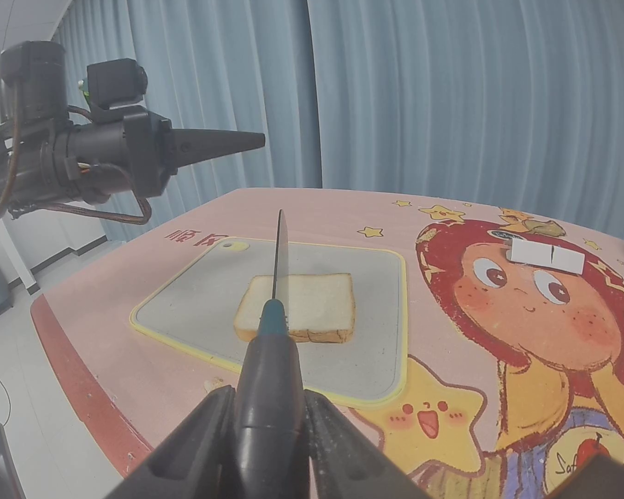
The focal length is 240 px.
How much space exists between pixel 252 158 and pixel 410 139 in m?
0.76

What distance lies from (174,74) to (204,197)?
31.53 inches

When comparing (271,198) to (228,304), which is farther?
(271,198)

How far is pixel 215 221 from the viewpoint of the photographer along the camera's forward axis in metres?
0.43

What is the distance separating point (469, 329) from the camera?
17.7cm

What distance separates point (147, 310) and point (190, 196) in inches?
59.72

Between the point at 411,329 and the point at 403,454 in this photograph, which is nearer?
the point at 403,454

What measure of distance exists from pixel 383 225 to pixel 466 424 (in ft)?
0.96

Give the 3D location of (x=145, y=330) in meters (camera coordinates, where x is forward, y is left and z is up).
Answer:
(0.179, 0.152, -0.074)

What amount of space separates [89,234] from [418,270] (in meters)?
3.66

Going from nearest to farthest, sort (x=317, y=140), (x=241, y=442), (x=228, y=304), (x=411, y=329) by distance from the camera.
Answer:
(x=241, y=442) → (x=411, y=329) → (x=228, y=304) → (x=317, y=140)

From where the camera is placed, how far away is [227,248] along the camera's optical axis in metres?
0.32

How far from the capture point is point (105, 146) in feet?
0.36

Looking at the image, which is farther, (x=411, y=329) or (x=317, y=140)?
(x=317, y=140)

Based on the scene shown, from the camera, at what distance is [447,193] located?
2.986 feet

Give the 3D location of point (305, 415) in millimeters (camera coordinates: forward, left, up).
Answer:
(69, 1, -55)

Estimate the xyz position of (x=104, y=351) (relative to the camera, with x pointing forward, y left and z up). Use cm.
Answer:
(15.5, 18.5, -9.1)

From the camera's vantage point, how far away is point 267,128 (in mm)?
1052

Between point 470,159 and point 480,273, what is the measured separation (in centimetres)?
79.1

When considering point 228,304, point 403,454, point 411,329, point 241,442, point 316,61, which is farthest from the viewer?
point 316,61

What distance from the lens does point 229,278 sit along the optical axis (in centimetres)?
25.2

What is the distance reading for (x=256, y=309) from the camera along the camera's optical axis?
0.19 metres

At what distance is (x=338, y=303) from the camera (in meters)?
0.19
